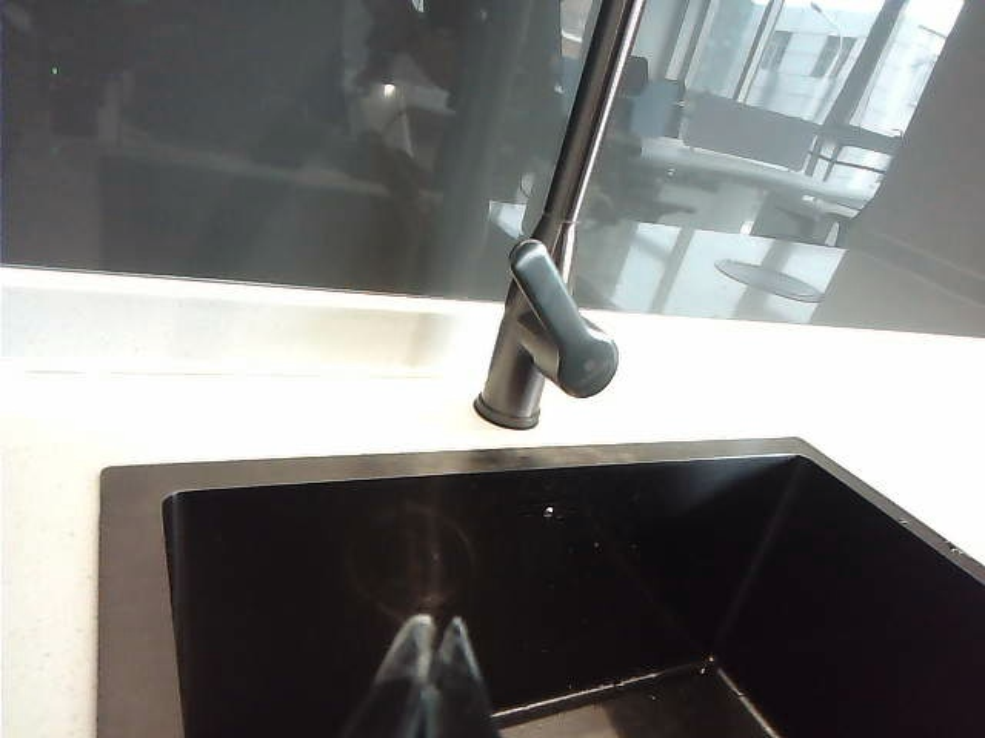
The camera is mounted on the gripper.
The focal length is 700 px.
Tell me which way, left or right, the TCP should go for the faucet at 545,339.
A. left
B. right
B.
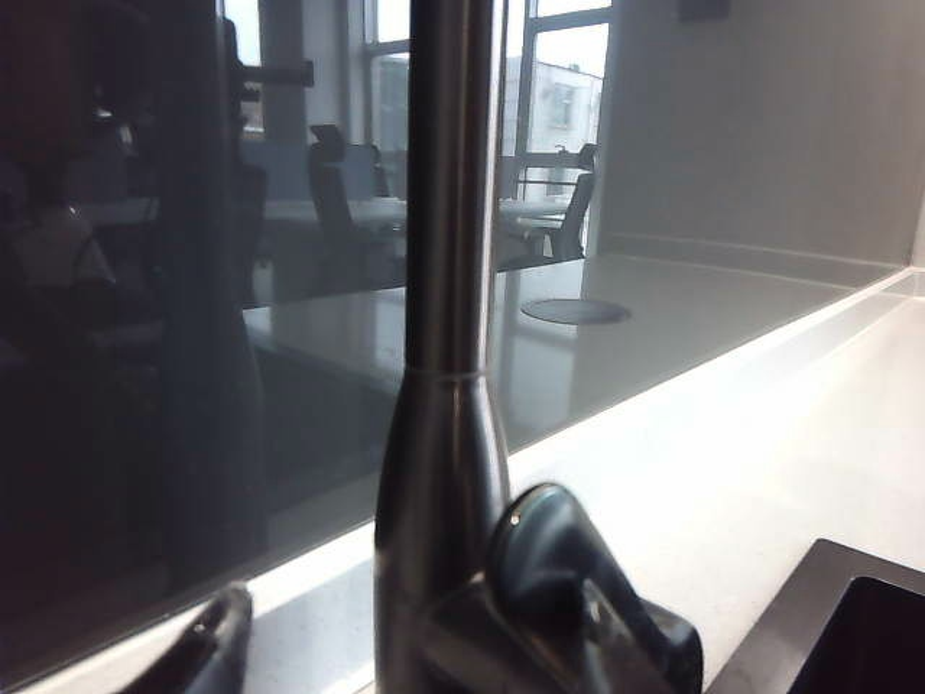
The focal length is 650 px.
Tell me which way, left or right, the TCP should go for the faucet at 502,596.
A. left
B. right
B.
